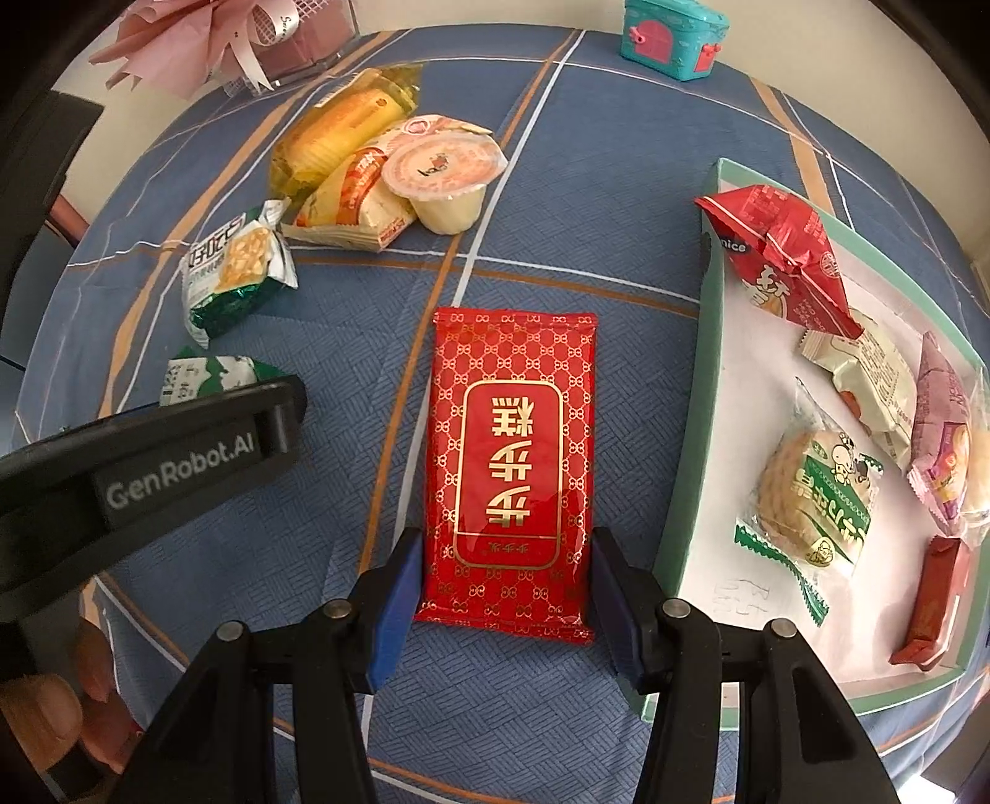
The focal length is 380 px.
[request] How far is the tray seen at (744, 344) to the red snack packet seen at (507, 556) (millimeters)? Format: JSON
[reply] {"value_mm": 124}
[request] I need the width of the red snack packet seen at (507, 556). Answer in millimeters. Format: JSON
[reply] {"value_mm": 52}
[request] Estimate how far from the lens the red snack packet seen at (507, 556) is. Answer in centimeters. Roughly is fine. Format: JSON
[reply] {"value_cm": 11}
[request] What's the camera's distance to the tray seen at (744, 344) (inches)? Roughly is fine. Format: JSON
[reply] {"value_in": 5}
